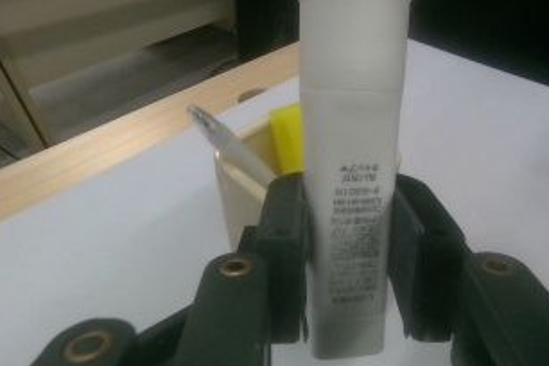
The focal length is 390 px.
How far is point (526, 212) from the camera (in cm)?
32.7
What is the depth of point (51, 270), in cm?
27.6
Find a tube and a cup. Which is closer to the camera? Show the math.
Tube: at (352, 162), depth: about 8.8 cm
Cup: at (235, 189), depth: about 19.6 cm
Depths: 8.8 < 19.6
Answer: tube
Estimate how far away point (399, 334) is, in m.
0.248
